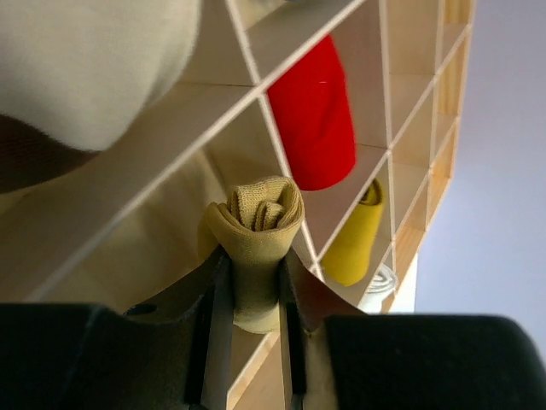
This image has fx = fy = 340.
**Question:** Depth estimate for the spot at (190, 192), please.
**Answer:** ~0.166 metres.

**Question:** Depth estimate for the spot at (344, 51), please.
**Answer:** ~0.203 metres.

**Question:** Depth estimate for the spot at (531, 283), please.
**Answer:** ~0.559 metres.

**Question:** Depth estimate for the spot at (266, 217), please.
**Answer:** ~0.125 metres.

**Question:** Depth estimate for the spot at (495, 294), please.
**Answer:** ~0.631 metres.

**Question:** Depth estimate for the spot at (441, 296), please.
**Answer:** ~0.743 metres.

